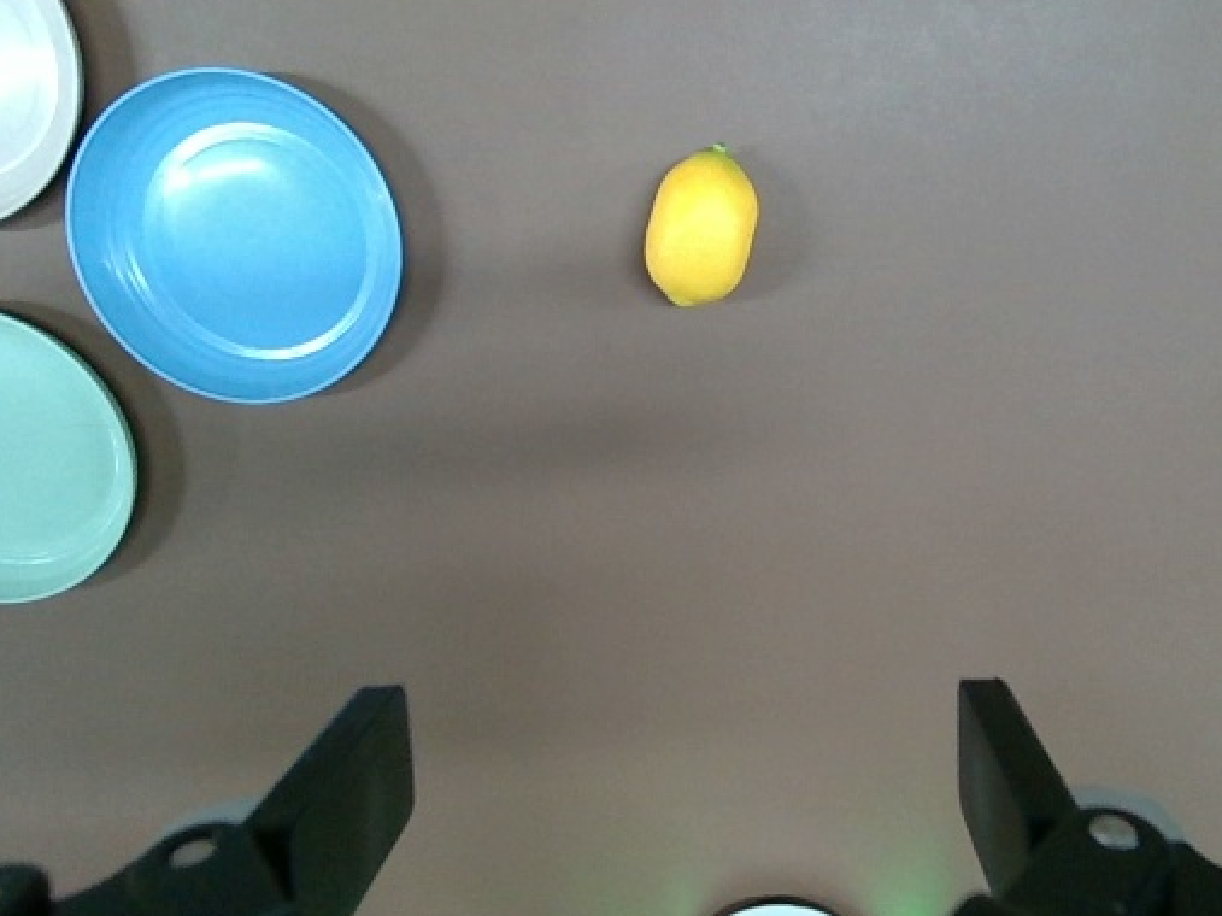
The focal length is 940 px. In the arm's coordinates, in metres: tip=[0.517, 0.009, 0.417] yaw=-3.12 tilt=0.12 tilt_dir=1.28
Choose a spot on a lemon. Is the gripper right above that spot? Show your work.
Lemon: pixel (702, 225)
Where the gripper would land: (749, 293)
Gap right in the image ≈ -0.023 m
Gap up in the image ≈ 0.049 m
Image right, in the arm's axes = (cos(yaw), sin(yaw)) = (cos(-3.12), sin(-3.12)) = (-1.000, -0.022)
Image up, in the arm's axes = (-sin(yaw), cos(yaw)) = (0.022, -1.000)
Move = gap right × image right + gap up × image up = -0.023 × (-1.000, -0.022) + 0.049 × (0.022, -1.000) = (0.024, -0.048) m
Target = tip + move = (0.517, 0.009) + (0.024, -0.048) = (0.541, -0.039) m
Length of the move = √(0.024² + (-0.048)²) = 0.054 m
Lined up (within 0.02 m)? 0.054 ≥ 0.02, so no
